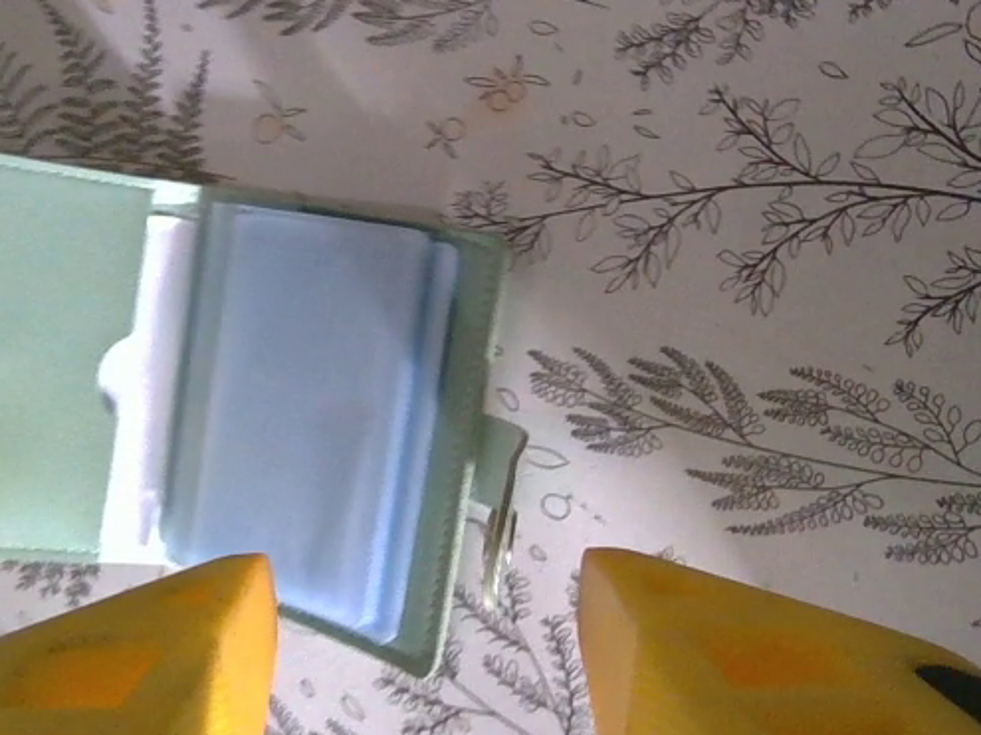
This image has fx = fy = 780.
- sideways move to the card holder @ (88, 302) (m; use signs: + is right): -0.08
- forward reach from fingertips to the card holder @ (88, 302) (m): 0.11
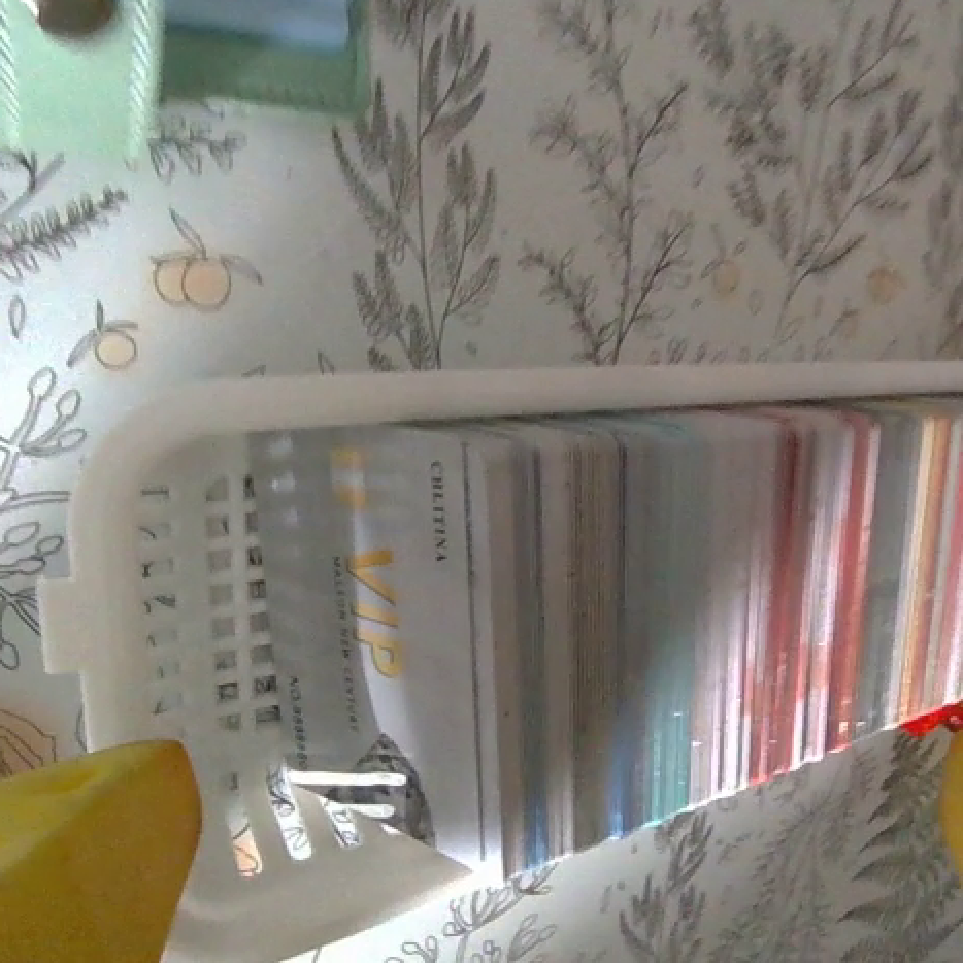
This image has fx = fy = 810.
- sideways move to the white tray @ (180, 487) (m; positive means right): -0.08
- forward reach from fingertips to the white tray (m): 0.07
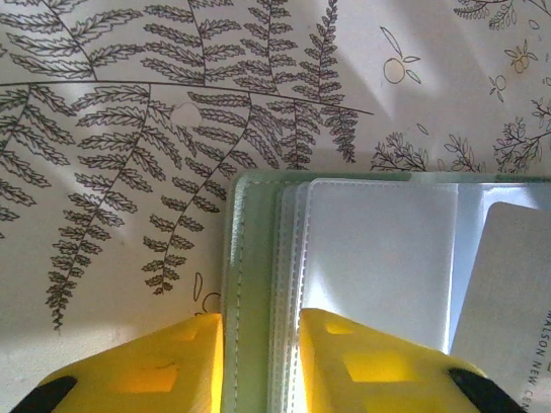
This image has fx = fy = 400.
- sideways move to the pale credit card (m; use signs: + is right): +0.07
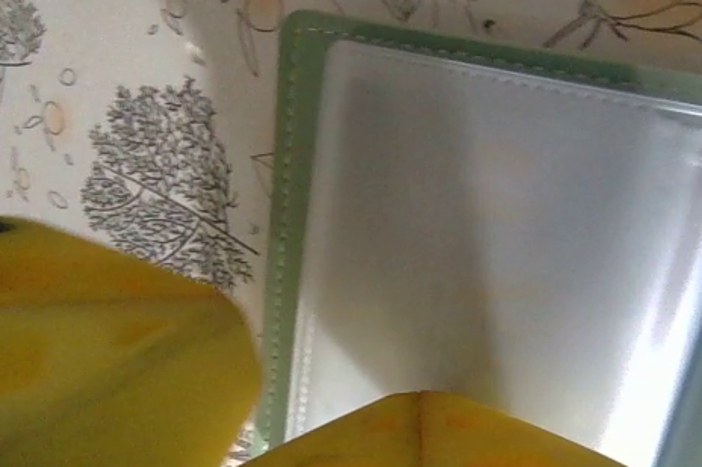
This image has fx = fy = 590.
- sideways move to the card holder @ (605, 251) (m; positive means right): +0.03
